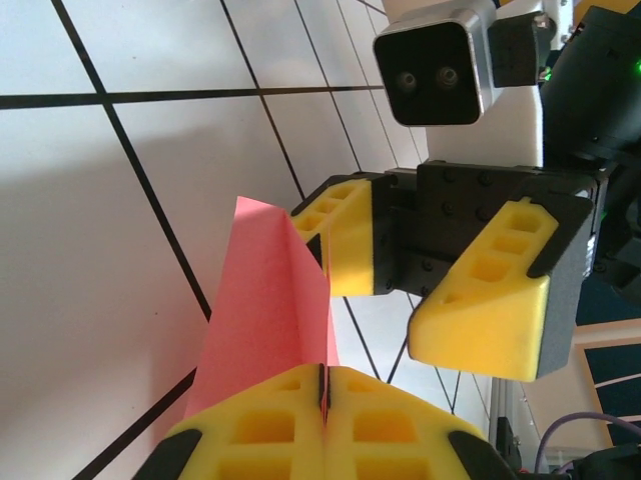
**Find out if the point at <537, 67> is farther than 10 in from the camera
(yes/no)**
No

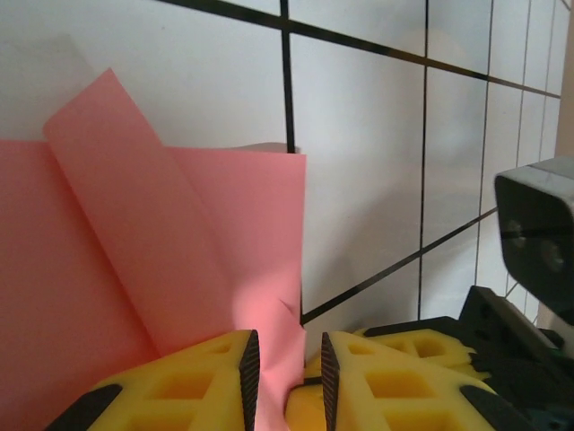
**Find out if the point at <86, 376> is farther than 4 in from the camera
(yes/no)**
No

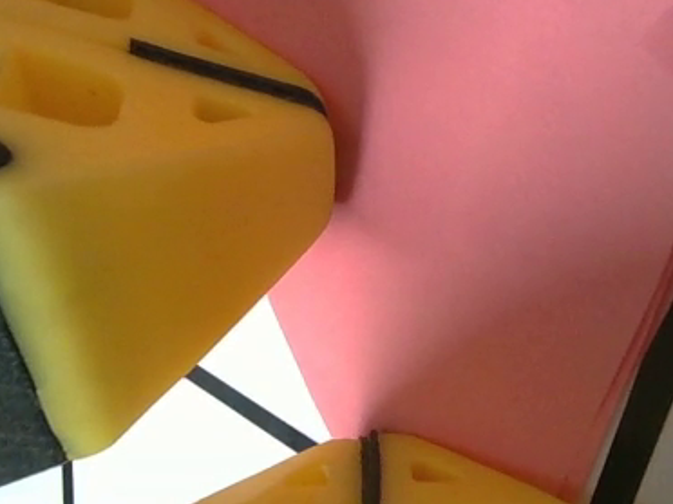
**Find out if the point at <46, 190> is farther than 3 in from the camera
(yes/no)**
No

